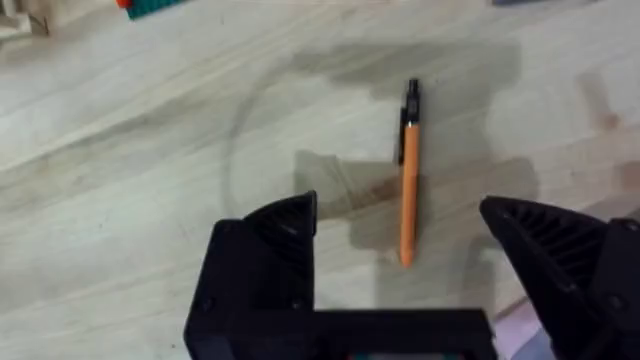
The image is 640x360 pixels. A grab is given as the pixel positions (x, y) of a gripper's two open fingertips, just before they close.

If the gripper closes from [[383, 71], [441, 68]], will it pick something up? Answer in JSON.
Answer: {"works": false, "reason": "slips"}

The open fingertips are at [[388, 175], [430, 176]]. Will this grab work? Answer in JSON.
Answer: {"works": true}

